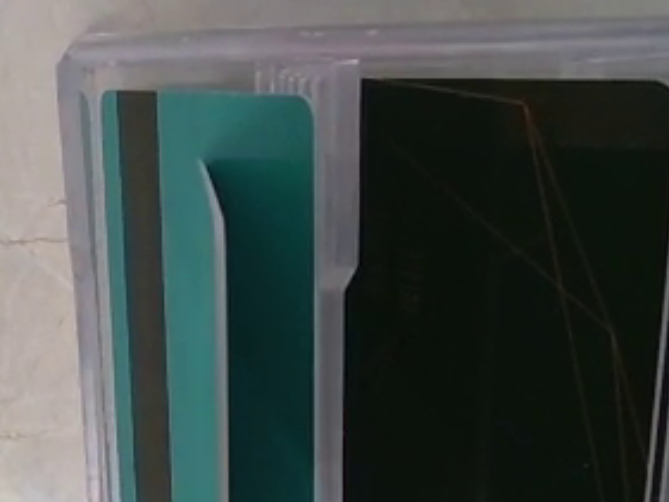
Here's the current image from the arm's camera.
i need the depth for the point at (241, 334)
Measure in millimetres. No need to be exact.
Around 110 millimetres.
Depth of the point at (201, 251) from the viewer in millimetres? No need to be exact.
Maybe 117 millimetres.
The point at (570, 255) and the point at (334, 374): distance in millimetres? No need to be exact.
Roughly 29 millimetres.
how far apart the point at (444, 319) and the point at (424, 367)
Measure in millimetres. No need to be exact.
Straight line: 6 millimetres.
I want to know how far the point at (241, 334) is from the point at (201, 251). Measure in millimetres. No need to be exact.
I'd say 13 millimetres.
How far is the point at (444, 319) from where the picture was taken in millimetres? No need to be exact.
Somewhere near 103 millimetres.
